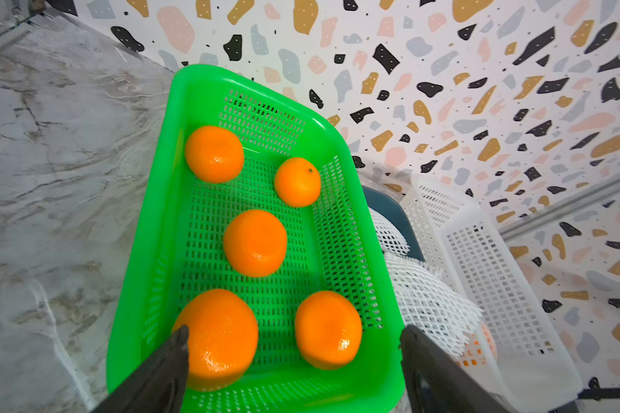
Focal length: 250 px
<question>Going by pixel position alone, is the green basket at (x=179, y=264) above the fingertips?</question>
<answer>Yes.</answer>
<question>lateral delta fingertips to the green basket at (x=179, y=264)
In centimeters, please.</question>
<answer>12.3 left</answer>
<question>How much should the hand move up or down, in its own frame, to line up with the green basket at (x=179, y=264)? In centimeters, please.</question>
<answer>9.5 down</answer>
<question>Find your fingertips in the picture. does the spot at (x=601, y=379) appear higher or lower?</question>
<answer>Lower.</answer>
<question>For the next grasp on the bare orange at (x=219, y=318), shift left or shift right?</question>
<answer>left</answer>
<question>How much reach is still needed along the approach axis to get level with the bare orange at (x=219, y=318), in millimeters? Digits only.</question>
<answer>84</answer>
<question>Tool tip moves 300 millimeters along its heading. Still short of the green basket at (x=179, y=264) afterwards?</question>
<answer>No.</answer>
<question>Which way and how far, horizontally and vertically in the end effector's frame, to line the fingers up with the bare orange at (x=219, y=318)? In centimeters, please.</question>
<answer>6.3 left, then 9.3 down</answer>
